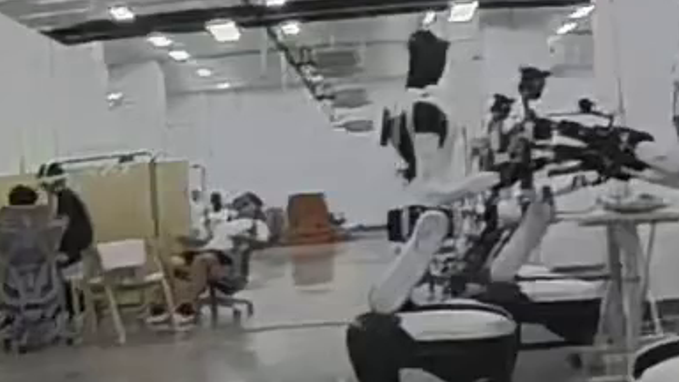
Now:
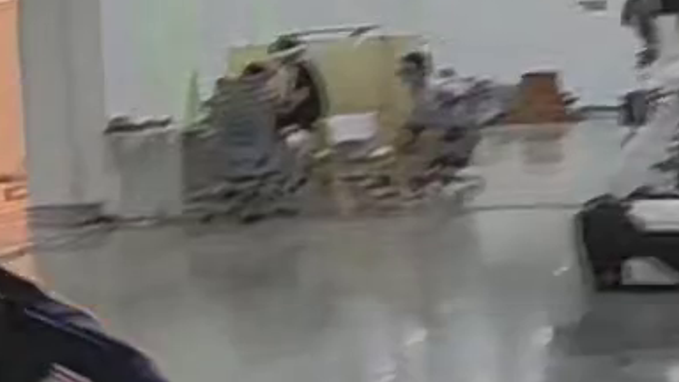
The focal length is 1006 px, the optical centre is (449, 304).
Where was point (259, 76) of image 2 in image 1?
[29, 204]
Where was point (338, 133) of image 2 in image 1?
[110, 260]
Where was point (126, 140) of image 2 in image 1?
out of view
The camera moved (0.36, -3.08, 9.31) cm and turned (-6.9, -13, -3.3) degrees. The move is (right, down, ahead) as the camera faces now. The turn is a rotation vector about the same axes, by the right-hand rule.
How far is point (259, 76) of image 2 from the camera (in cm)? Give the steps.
Same point in image 1: (29, 204)
Lens distortion: too large to triangulate
Estimated depth ≈ 730.9 cm
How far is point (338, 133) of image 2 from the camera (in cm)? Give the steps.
Same point in image 1: (110, 260)
Lens distortion: too large to triangulate
Estimated depth ≈ 742.2 cm
